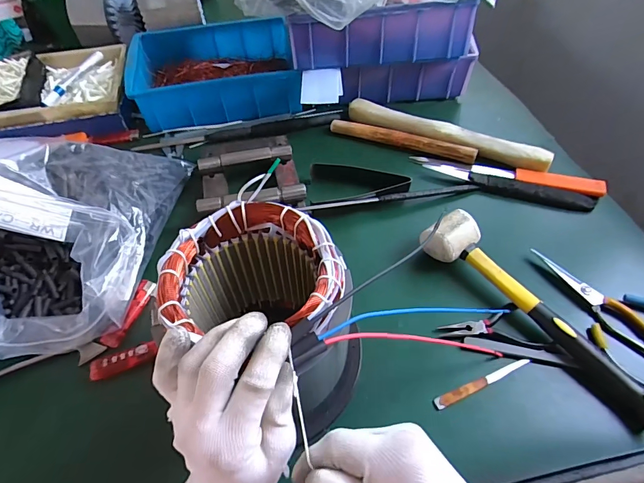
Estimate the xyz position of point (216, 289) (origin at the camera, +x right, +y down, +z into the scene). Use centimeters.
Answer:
(-9.9, 4.5, 36.2)

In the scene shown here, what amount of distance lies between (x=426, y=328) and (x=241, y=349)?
269 millimetres

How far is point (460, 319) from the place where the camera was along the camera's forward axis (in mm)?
434

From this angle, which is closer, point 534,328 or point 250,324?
point 250,324

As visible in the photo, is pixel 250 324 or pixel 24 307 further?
pixel 24 307

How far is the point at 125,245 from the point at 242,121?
32.9 cm

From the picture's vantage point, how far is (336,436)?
0.711ft

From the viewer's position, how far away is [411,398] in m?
0.39

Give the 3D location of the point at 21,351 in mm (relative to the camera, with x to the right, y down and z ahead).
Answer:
(-326, 120, 423)

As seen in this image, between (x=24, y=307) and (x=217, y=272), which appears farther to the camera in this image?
(x=24, y=307)

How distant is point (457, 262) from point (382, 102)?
36.8 centimetres

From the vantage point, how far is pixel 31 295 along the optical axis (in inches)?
18.24

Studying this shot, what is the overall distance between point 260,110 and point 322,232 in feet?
1.50

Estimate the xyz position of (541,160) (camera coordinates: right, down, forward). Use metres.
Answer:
(0.325, -0.120, 0.567)

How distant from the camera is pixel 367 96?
27.51 inches

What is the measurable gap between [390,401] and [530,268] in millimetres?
258

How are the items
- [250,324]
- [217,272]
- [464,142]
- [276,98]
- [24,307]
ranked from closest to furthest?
[250,324]
[217,272]
[24,307]
[464,142]
[276,98]

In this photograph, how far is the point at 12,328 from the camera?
0.44 meters

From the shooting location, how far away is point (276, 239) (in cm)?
34.0

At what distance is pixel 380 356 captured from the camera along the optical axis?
1.345ft

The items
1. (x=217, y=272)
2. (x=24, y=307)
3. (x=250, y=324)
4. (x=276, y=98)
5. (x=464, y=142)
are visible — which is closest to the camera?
(x=250, y=324)

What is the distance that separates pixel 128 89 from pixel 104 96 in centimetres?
7.3

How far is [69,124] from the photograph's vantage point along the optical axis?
25.85 inches
